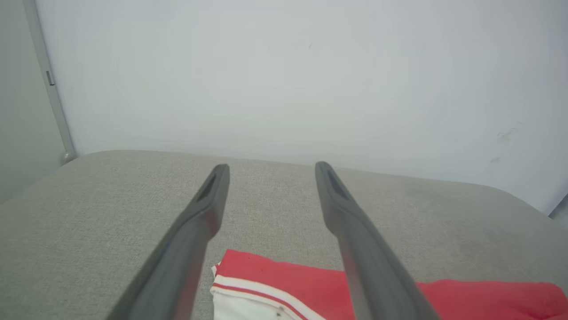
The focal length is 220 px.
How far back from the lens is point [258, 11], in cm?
52.3 cm.
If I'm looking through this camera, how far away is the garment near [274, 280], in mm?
240 mm.
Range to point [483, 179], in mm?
784 mm.
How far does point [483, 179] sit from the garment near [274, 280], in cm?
93.3 cm.
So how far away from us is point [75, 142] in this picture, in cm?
65.6 cm.
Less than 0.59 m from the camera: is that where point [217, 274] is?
Yep.
